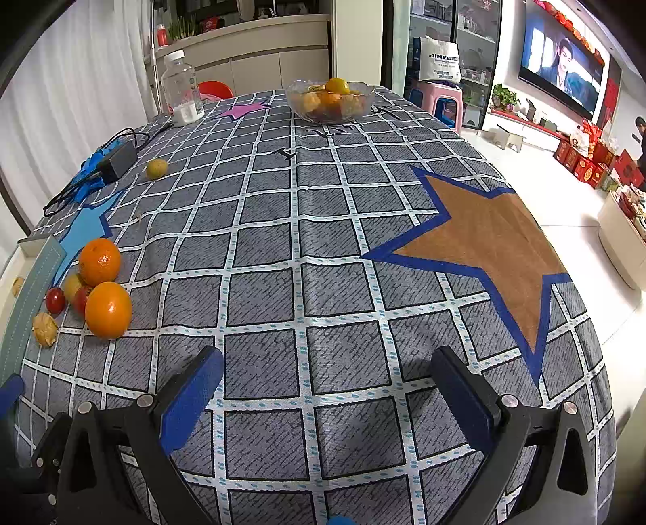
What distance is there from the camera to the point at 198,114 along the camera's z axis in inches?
14.28

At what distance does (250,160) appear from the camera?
229 mm

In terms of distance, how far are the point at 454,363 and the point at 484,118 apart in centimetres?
244.9

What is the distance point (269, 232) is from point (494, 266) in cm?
15.2

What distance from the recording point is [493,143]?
1.611 metres

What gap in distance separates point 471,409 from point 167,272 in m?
0.182

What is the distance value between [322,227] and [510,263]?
0.438 ft

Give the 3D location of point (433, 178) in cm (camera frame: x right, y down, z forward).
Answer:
(9.9, -8.8, 19.8)

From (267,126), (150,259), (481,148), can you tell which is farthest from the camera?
(481,148)

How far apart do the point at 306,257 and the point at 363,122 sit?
0.789 ft

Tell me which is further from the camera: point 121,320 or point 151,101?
point 151,101

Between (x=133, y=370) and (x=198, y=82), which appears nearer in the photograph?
(x=133, y=370)

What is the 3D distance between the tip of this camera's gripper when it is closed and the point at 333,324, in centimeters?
1.4

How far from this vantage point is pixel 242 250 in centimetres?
15.4

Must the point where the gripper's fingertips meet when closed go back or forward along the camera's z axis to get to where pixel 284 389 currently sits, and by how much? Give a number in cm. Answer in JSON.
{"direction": "back", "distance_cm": 2.5}

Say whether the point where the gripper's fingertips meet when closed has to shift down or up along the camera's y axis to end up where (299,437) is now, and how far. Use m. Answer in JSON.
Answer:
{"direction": "down", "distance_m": 0.033}

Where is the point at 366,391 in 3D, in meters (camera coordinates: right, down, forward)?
(0.019, 0.052, 0.102)

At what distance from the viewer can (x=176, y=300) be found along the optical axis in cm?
13.2

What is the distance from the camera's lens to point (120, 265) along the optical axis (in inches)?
5.79

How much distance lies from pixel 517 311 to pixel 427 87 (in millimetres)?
1651

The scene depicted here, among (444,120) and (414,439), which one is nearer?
(414,439)

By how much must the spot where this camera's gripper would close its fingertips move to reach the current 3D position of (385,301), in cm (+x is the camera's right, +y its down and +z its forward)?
(3.1, -2.3, 0.0)

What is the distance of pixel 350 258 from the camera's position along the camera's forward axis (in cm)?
14.8

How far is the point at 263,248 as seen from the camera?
153 mm

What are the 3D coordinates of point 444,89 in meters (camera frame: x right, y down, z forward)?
(0.738, -1.153, 1.084)

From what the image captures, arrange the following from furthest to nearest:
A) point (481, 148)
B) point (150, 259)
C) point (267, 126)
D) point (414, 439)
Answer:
point (481, 148), point (267, 126), point (150, 259), point (414, 439)

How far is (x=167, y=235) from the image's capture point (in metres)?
0.166
